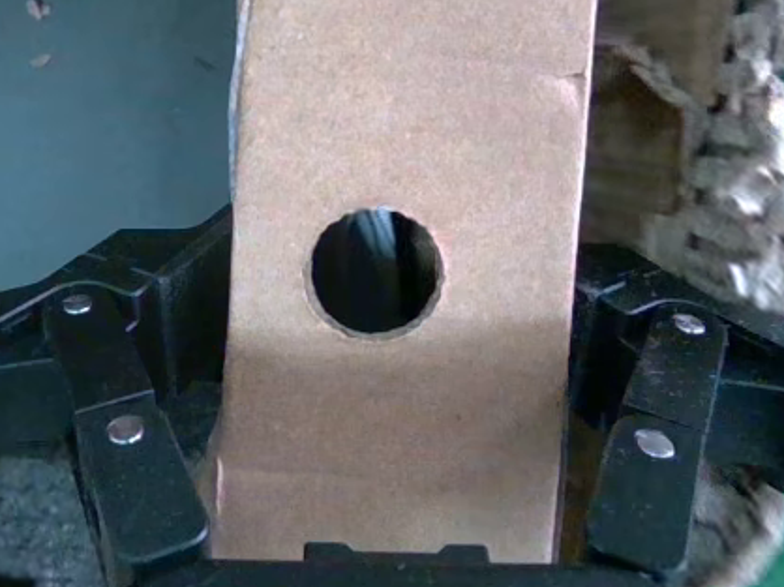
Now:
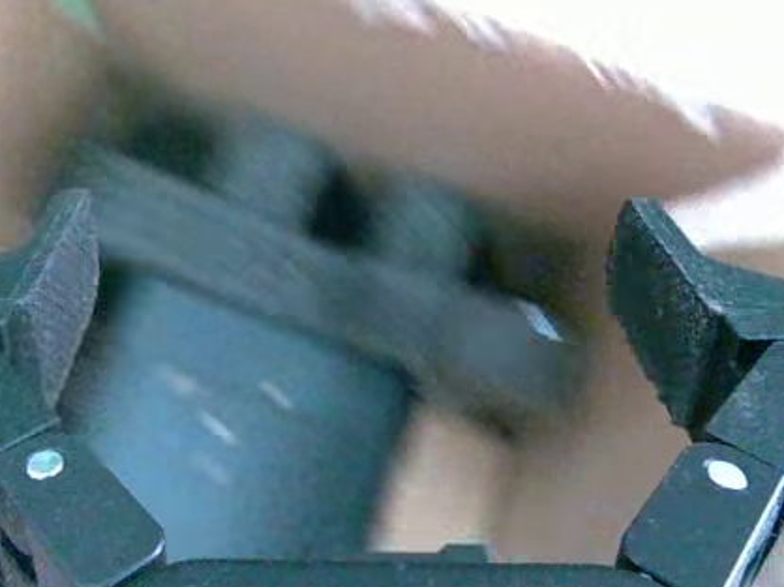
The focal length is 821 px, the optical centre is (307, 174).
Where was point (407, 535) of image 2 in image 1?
[258, 72]
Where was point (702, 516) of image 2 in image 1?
on the gripper
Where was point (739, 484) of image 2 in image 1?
on the gripper
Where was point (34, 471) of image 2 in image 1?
on the gripper
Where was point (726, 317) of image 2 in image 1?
on the gripper
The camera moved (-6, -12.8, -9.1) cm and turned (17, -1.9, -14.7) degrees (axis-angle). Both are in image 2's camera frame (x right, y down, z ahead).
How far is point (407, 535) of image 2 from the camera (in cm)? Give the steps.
Same point in image 1: (258, 72)
Lens distortion: small
Corrected for the turn = (258, 72) rotated by (-17, 1.9, 14.7) degrees = (281, 309)
Disparity in y = 309 − 535 = -226 px
Pixels from centre = 309 − 174 = 135 px
Depth = (focal length × move down − pixels from centre × move ahead) ÷ disparity = (821 × (-12.8) − 135 × (-9.1)) ÷ (-226) = (-10508.8 − (-1228.5)) ÷ (-226) = -9280.3 ÷ (-226) = 41.1 cm
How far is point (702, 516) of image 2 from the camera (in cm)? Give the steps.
Same point in image 1: it moves with the camera, so can't triangulate
Estimated depth ≈ 7.7 cm
